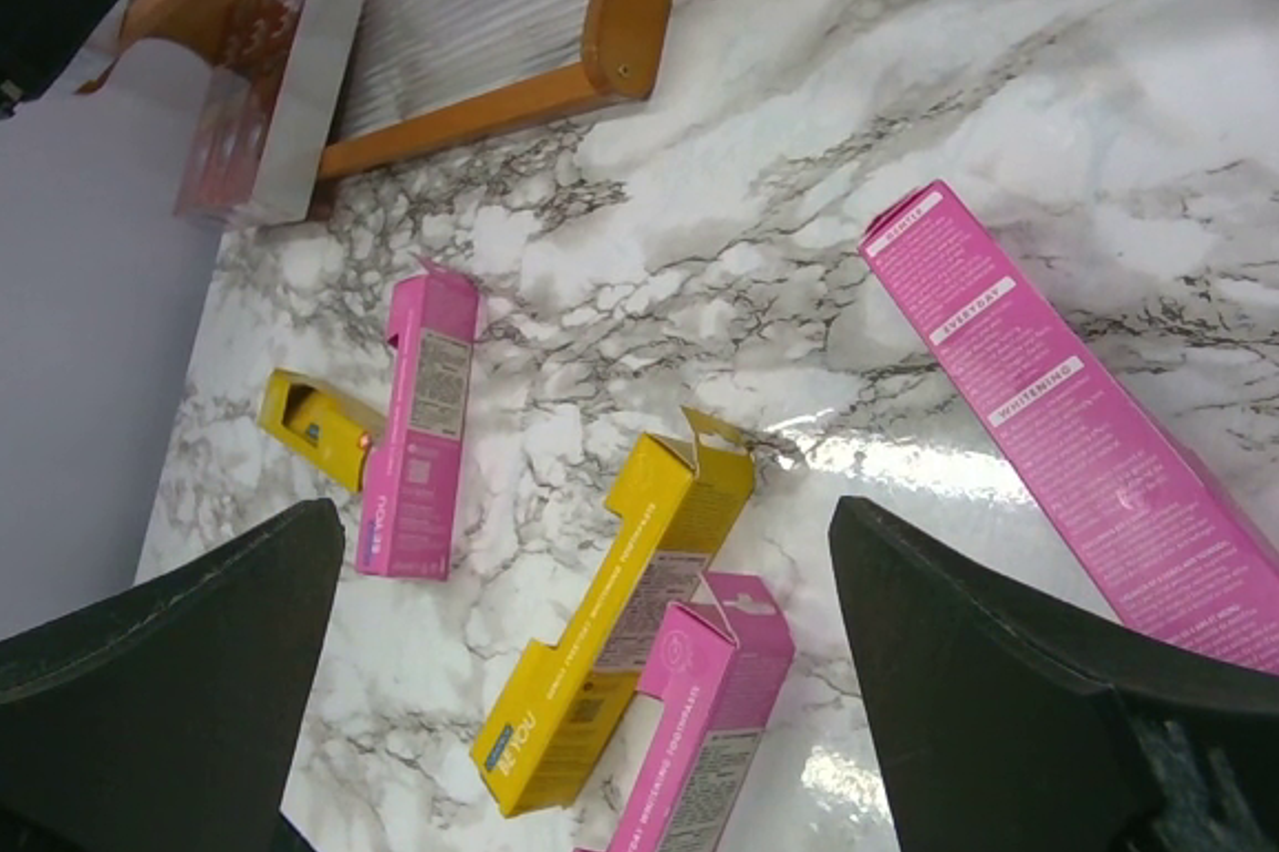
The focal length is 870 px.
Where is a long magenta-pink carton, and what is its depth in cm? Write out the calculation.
Location: (412, 470)
Edge pixels: (400, 577), (435, 267)
Size in pixels = sqrt((435 - 400)^2 + (577 - 267)^2) = 312 px
Physical size ≈ 16.3 cm
Depth = focal length * physical size / size in pixels = 870 * 16.3 / 312 = 45.5 cm
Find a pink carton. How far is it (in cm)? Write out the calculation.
Location: (1153, 530)
Edge pixels: (1036, 498), (1141, 409)
Size in pixels = sqrt((1141 - 1036)^2 + (498 - 409)^2) = 138 px
Physical size ≈ 3.2 cm
Depth = focal length * physical size / size in pixels = 870 * 3.2 / 138 = 20.2 cm
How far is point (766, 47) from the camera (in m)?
0.370
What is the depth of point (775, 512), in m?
0.319
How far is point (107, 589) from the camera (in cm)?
80.4
